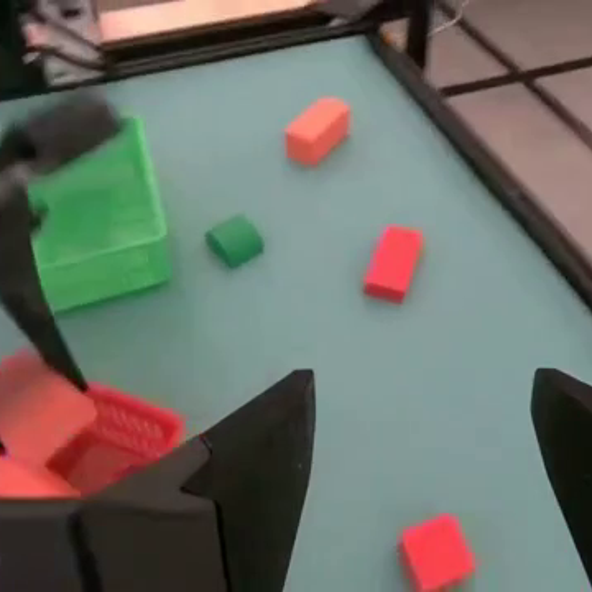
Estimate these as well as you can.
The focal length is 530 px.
offset from gripper axis to the salmon-pink rounded block at (316, 130): left by 6.0 cm, up by 3.0 cm
sideways alignment to the green bar block at (232, 237): left by 11.5 cm
the red bar at (390, 273) fingertip range: 27.0 cm
the salmon-pink rounded block at (316, 130) depth from viewpoint: 45.4 cm
